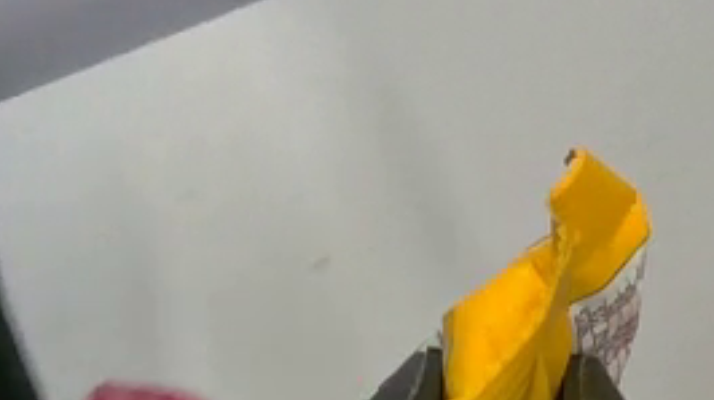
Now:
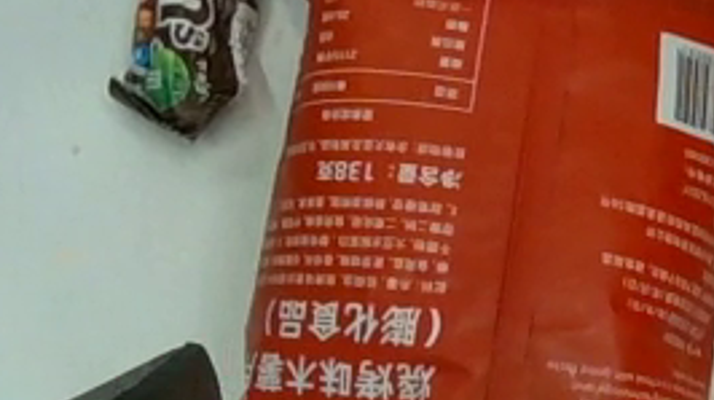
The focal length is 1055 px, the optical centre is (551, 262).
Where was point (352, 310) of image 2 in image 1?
out of view
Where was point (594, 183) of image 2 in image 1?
out of view
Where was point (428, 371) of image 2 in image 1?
out of view
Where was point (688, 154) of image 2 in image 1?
out of view
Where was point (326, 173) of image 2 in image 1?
out of view
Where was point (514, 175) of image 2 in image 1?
out of view
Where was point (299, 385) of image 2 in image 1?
out of view
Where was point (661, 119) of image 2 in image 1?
out of view
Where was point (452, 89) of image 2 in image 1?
out of view
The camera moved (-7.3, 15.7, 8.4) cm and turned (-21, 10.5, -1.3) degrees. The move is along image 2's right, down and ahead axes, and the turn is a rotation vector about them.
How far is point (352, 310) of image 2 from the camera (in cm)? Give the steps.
In image 1: out of view, so can't triangulate
Depth ≈ 29.4 cm
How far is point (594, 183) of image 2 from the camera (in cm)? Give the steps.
In image 1: out of view, so can't triangulate
Depth ≈ 30.3 cm
